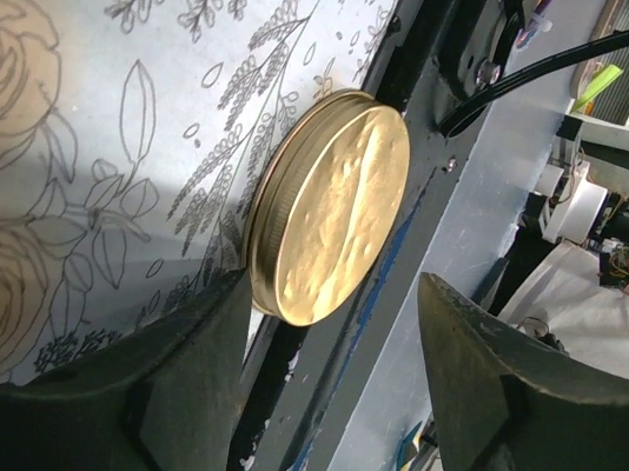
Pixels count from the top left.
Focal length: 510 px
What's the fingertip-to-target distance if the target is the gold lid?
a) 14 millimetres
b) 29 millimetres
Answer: b)
